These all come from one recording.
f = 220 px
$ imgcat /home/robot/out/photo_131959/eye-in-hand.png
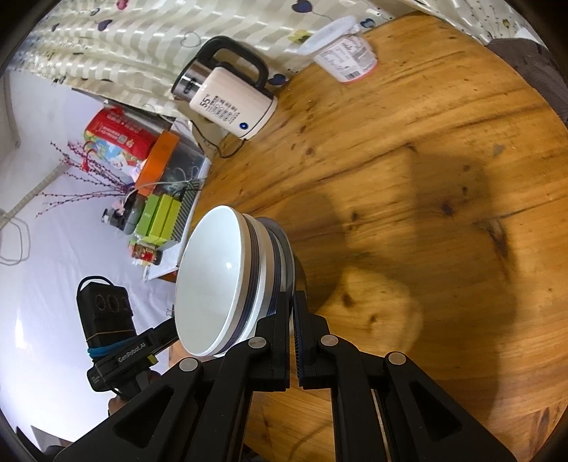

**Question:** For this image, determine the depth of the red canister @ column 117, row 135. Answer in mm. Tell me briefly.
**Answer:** 561 mm.

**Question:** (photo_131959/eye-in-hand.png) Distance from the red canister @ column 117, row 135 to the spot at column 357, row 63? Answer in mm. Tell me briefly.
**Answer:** ~807 mm

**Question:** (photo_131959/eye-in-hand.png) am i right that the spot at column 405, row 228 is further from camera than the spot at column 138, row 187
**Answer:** no

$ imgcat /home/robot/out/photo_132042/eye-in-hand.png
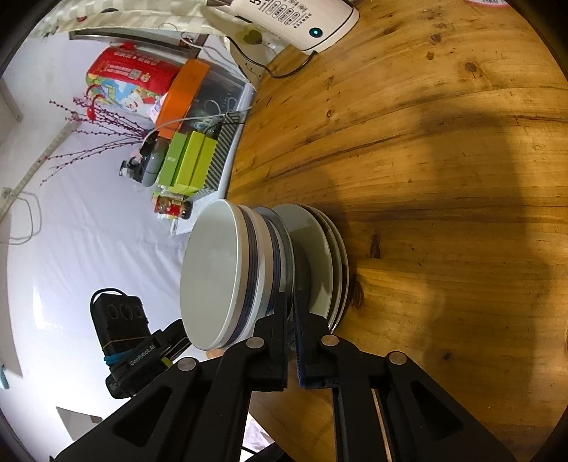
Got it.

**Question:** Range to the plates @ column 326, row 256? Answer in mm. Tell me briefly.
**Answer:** I'd say 151 mm.

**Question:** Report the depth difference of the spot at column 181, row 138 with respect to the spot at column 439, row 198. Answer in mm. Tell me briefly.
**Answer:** 367 mm farther.

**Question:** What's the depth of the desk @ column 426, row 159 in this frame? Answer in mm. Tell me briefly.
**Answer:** Roughly 128 mm from the viewpoint.

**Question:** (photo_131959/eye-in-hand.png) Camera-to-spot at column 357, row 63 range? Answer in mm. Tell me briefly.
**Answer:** Looks like 234 mm.

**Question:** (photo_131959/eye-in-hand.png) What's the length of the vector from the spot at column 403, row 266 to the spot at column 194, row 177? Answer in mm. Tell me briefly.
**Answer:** Around 803 mm, point to point.

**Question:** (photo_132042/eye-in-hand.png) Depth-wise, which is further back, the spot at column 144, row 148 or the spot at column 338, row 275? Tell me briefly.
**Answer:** The spot at column 144, row 148 is further.

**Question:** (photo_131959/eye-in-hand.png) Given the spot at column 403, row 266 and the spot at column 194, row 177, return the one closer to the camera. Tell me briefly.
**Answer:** The spot at column 403, row 266 is nearer.

